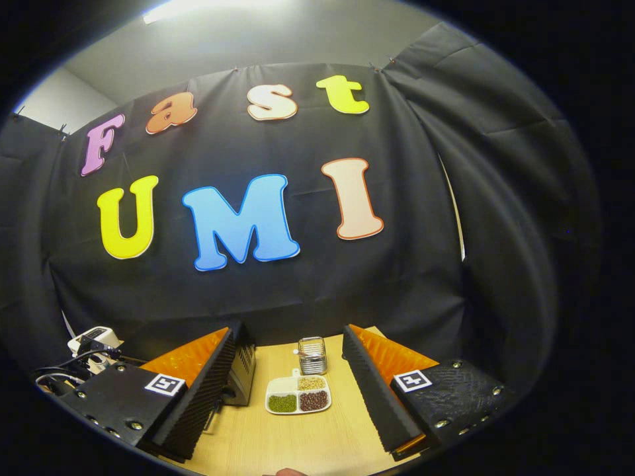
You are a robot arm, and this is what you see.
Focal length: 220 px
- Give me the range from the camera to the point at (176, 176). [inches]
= 22.2
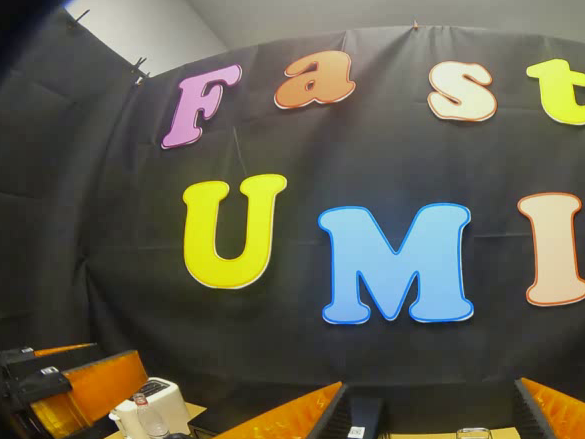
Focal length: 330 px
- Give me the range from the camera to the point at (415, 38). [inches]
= 32.4
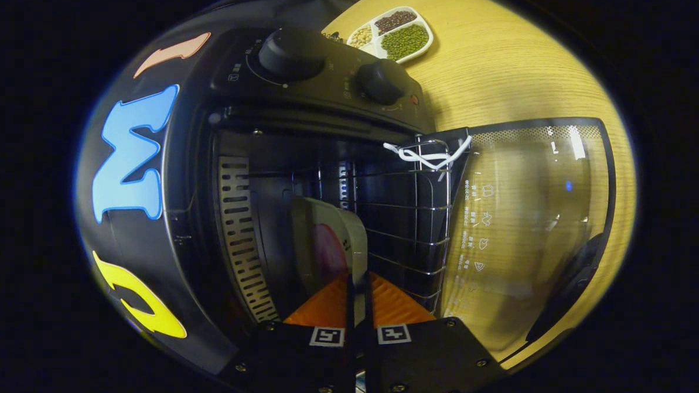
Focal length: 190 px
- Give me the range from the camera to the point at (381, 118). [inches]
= 4.2
